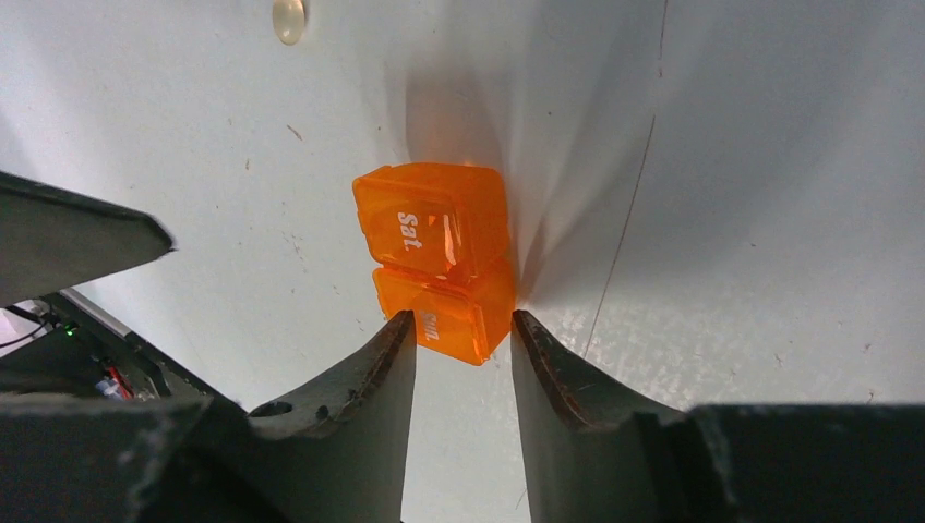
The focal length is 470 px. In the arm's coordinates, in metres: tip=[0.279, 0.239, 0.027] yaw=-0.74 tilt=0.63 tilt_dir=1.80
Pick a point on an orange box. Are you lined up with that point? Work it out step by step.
Orange box: pixel (432, 206)
Going straight down, the gripper lands at: (464, 317)
Error right in the image: about -0.003 m
Error up in the image: about 0.042 m
Image right, in the arm's axes = (cos(yaw), sin(yaw)) = (cos(-0.74), sin(-0.74)) = (0.738, -0.674)
Image up, in the arm's axes = (-sin(yaw), cos(yaw)) = (0.674, 0.738)
Move = error right * image right + error up * image up = -0.003 * (0.738, -0.674) + 0.042 * (0.674, 0.738) = (0.026, 0.033) m
Goal = tip + move = (0.279, 0.239) + (0.026, 0.033) = (0.305, 0.272) m
Distance to move = sqrt(0.026^2 + 0.033^2) = 0.042 m
Lined up (within 0.02 m)? 0.042 >= 0.02, so no
